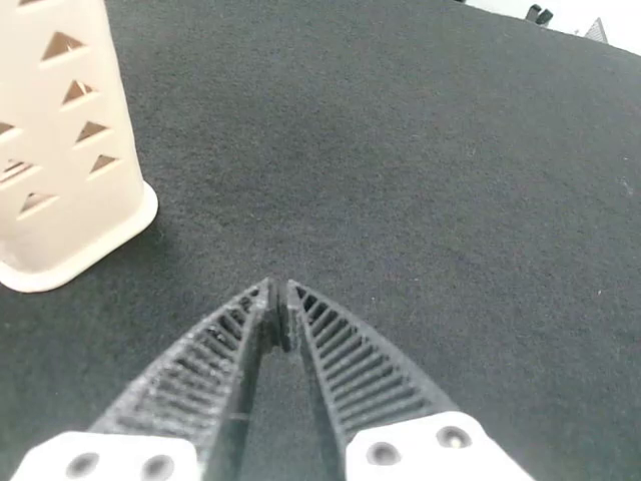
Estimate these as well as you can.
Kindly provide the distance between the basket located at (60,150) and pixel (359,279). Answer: 12.6 centimeters.
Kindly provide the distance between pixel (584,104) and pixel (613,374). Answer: 18.7 centimeters.
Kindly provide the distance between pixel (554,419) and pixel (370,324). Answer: 8.0 centimeters.
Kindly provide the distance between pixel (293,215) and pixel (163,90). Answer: 11.3 centimeters.
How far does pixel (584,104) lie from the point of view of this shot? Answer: 30.0 centimeters.
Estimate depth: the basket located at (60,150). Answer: 14.9 centimeters.
